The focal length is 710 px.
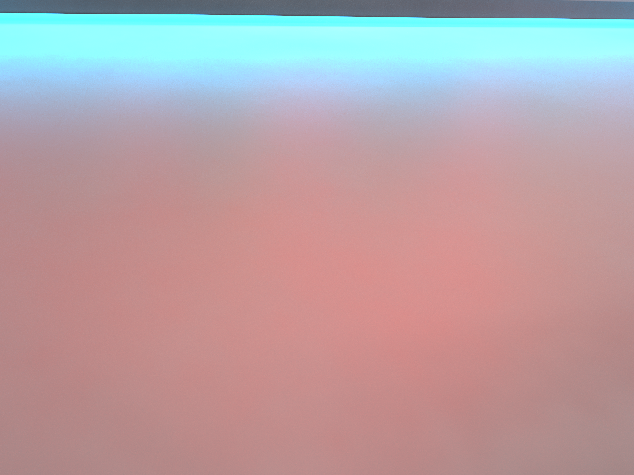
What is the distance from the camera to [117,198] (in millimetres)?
1067

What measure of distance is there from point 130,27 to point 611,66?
1.43 meters

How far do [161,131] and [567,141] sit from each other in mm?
798

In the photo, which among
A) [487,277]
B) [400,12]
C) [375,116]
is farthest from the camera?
[400,12]

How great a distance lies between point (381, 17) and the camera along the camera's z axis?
260 cm

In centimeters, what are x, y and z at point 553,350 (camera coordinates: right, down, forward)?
(26, 12, 77)

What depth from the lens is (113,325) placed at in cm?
77

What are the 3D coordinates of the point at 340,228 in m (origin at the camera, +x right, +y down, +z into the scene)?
(0.03, -0.01, 1.01)

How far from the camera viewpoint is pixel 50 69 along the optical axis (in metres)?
1.70

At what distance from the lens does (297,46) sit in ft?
6.83

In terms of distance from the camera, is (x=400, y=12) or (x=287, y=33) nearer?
(x=287, y=33)

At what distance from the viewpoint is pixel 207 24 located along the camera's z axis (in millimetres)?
2293

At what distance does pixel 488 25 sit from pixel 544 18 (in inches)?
14.1

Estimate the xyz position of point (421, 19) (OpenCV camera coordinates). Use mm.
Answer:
(381, -795, 2607)

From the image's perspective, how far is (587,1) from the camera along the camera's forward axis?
9.24 feet

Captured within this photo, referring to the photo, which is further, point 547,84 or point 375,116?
point 547,84

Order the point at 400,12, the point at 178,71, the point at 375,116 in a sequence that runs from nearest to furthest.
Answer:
the point at 375,116
the point at 178,71
the point at 400,12

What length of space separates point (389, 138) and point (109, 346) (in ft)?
2.60

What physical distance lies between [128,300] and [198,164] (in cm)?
44

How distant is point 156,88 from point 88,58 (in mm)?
326

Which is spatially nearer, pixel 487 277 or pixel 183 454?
pixel 183 454

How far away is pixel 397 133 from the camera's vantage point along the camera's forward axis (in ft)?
4.64

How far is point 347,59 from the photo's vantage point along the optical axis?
197 cm
